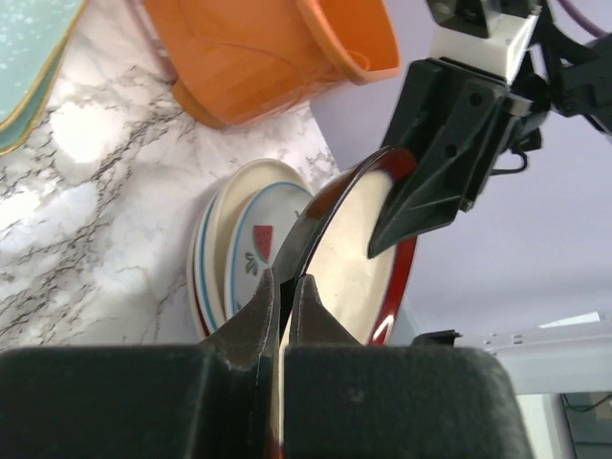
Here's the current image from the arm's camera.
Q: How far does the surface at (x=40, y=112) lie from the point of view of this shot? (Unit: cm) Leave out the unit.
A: 22.0
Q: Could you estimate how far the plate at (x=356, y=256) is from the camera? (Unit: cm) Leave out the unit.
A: 23.4
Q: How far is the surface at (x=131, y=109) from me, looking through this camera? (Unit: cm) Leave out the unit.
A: 31.2
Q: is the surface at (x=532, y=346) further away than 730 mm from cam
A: no
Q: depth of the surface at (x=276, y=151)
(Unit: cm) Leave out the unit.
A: 49.2
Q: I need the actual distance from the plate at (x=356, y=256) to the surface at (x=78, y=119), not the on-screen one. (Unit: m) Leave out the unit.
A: 0.224
